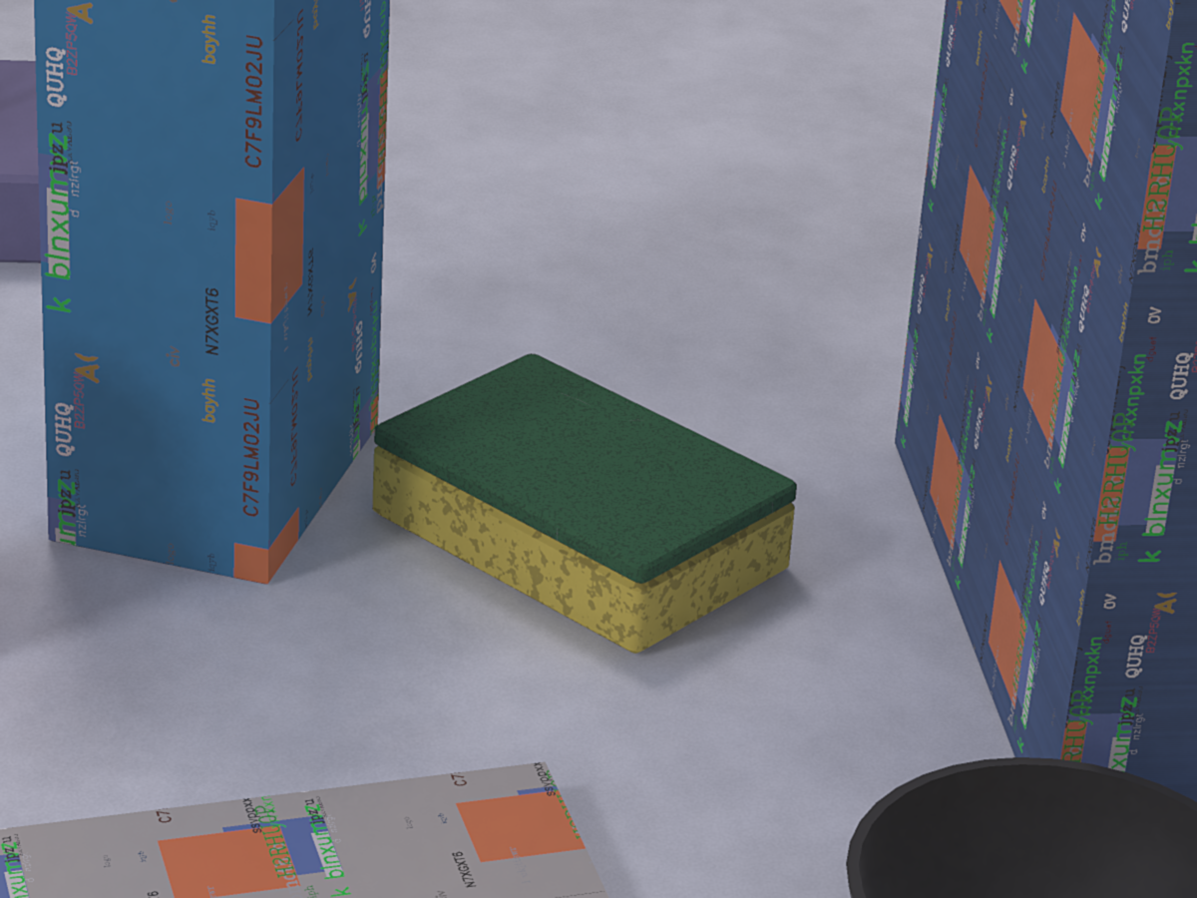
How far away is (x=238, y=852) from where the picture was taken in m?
0.83

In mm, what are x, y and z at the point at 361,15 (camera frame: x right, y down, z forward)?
(-64, -117, 935)

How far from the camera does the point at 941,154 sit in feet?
3.19

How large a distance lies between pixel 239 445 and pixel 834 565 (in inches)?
6.80

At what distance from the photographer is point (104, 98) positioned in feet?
2.91

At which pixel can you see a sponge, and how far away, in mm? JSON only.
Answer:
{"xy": [584, 500], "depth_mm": 941}

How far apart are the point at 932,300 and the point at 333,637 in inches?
7.81

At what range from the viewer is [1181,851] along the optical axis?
82.7 centimetres

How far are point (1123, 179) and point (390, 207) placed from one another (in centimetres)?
41.1

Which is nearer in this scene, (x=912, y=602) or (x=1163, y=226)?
(x=1163, y=226)

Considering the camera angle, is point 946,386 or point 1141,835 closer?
point 1141,835

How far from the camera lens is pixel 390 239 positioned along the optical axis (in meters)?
1.13

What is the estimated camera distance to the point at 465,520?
95.5cm

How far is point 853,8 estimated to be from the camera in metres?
1.33

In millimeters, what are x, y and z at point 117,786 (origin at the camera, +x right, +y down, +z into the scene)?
(-120, 85, 864)

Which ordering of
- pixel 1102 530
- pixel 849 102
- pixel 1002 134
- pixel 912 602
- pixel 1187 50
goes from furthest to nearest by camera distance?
pixel 849 102 → pixel 912 602 → pixel 1002 134 → pixel 1102 530 → pixel 1187 50

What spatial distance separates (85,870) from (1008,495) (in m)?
0.26

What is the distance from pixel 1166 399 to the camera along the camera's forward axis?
2.632 feet
